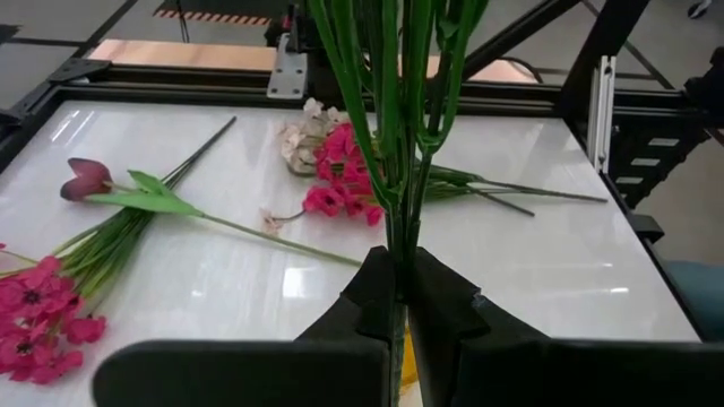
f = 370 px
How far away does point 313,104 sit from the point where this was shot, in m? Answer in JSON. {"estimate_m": 0.476}
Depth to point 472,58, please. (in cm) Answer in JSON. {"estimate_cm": 48.1}
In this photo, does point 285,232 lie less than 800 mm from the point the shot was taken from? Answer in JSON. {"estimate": true}
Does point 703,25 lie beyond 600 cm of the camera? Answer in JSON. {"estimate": false}
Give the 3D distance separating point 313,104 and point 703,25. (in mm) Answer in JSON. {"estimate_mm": 3853}
